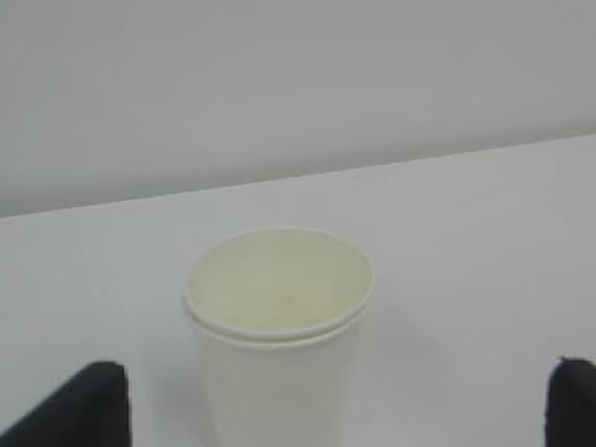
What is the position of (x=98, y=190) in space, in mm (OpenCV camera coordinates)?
(-140, -23, 547)

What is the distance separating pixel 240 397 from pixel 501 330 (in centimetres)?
17.1

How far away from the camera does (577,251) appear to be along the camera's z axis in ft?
1.515

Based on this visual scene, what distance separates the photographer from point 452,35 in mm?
553

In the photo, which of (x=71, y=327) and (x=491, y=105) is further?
(x=491, y=105)

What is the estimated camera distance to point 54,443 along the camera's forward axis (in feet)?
0.308

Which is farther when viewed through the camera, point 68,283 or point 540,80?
point 540,80

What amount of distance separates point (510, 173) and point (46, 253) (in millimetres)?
321

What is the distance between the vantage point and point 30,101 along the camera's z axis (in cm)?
49.8

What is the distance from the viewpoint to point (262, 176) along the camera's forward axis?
22.69 inches

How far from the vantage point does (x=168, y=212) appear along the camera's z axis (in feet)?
1.676

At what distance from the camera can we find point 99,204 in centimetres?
52.0

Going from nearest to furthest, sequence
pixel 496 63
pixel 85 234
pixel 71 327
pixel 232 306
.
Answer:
pixel 232 306 < pixel 71 327 < pixel 85 234 < pixel 496 63

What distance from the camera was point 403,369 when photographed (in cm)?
37.5

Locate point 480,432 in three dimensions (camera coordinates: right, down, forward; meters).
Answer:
(0.081, 0.092, 0.339)

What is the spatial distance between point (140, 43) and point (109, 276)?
15.4 cm

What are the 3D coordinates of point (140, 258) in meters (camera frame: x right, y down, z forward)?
(-0.094, 0.020, 0.463)

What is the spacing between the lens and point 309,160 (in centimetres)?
58.0

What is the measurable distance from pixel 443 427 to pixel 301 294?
8.8 centimetres

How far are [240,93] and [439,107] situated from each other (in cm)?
15.7

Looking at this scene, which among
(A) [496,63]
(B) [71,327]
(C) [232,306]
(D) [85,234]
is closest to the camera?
(C) [232,306]

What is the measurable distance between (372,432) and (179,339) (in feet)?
0.373

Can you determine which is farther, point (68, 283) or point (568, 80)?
point (568, 80)
